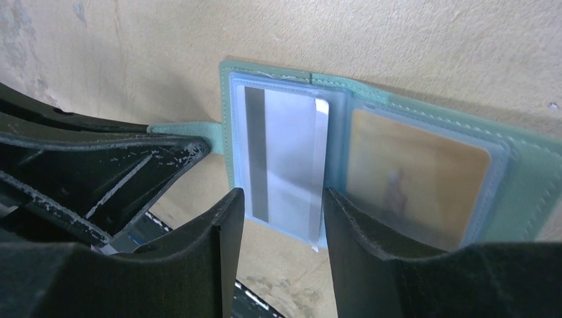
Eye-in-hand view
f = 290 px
Seen from the wrist camera, the tan card is offset from the fingertips by 6.1 centimetres to the right.
With respect to the gripper tips, the lateral displacement of the card holder at x=478, y=192 is 8.2 centimetres to the right.
The camera sees the card holder at x=478, y=192 at a depth of 11.9 centimetres.
